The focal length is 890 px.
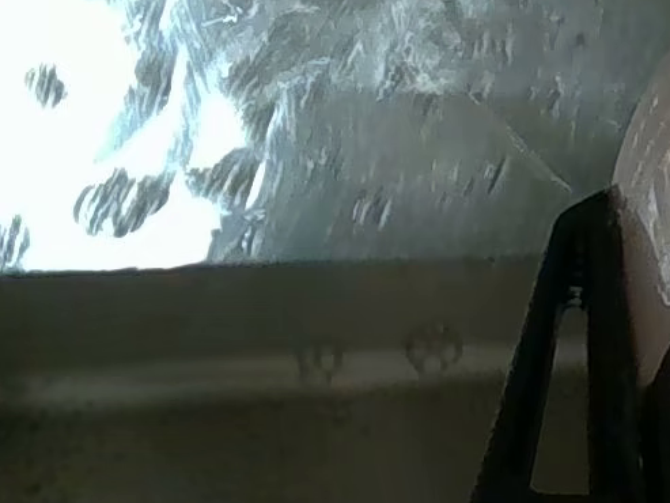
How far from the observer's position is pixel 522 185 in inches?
13.77

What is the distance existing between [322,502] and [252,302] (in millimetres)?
80

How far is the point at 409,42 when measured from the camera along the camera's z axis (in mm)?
314

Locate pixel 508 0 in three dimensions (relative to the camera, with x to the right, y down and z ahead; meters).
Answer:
(0.063, -0.091, 0.314)

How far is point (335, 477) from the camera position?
32.3 cm

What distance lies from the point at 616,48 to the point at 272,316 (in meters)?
0.169

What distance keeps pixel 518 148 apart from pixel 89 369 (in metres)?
0.180

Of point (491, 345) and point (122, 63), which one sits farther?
point (491, 345)

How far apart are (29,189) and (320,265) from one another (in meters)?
0.101

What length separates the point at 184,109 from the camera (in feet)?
1.018

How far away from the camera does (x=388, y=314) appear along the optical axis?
1.187 ft

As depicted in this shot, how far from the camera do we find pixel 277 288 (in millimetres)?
347

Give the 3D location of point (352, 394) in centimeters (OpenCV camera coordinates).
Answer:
(0.8, 5.7, 35.7)

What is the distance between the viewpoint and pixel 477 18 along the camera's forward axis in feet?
1.032

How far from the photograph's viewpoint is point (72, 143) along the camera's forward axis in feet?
1.013

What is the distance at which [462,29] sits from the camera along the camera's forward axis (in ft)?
1.034

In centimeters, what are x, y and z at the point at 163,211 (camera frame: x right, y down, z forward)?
(-5.7, -1.4, 32.5)

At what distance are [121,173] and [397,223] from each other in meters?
0.100

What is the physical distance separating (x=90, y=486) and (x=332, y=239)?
0.118 metres
